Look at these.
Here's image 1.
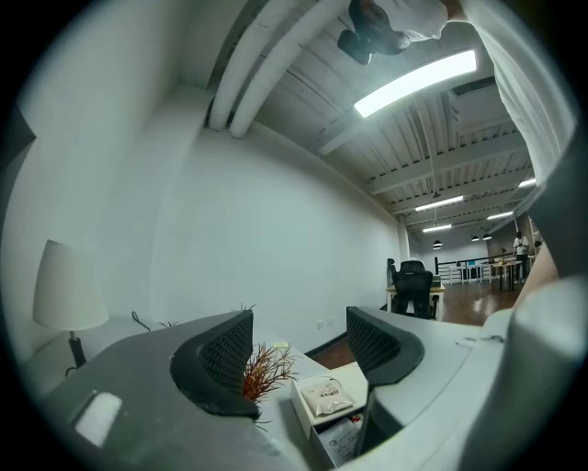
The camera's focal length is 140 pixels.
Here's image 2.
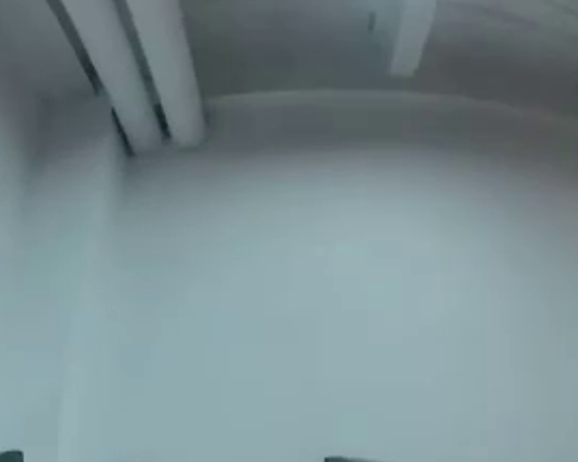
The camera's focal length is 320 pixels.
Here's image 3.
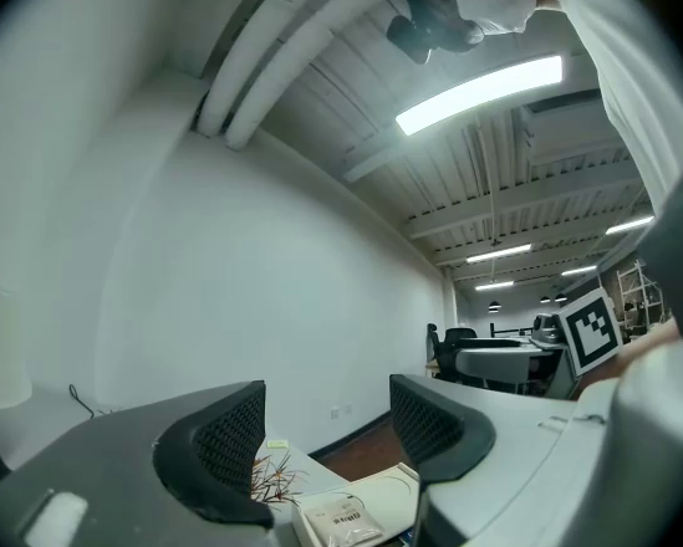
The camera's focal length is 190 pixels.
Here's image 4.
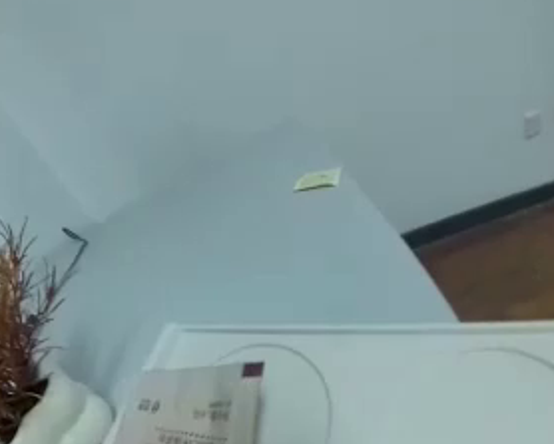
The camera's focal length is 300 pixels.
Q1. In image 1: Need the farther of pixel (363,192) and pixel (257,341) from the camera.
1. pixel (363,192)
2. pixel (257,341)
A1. 1

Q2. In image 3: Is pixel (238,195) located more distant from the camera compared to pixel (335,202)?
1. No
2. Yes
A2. 1

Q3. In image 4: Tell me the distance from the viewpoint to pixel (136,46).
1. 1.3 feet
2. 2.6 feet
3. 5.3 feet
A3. 2

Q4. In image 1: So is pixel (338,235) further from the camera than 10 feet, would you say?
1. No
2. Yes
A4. 1

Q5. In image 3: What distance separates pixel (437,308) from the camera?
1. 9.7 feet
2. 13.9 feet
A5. 2

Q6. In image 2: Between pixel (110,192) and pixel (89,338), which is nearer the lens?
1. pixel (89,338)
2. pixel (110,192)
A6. 1

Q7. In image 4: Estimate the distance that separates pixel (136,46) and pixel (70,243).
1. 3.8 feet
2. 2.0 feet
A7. 2

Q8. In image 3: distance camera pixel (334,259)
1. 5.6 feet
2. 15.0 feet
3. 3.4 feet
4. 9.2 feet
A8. 1

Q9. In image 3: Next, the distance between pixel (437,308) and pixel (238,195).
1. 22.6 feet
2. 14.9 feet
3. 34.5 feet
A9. 2

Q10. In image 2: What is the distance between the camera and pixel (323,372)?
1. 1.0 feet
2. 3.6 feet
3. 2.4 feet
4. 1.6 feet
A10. 2

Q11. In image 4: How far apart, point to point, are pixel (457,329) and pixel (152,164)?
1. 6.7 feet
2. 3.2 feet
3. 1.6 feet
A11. 2

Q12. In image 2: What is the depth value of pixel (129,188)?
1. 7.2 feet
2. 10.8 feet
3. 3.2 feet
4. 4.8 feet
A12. 4

